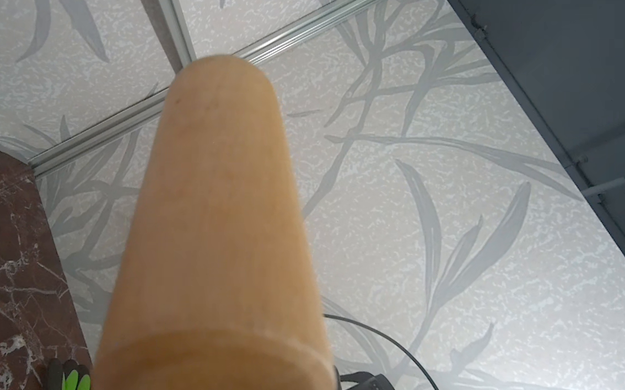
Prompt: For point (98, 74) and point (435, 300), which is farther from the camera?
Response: Point (435, 300) is more distant.

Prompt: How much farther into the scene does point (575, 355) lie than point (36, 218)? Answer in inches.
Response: Around 6.0 inches, I think.

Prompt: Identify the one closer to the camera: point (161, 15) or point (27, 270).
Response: Point (27, 270) is closer to the camera.

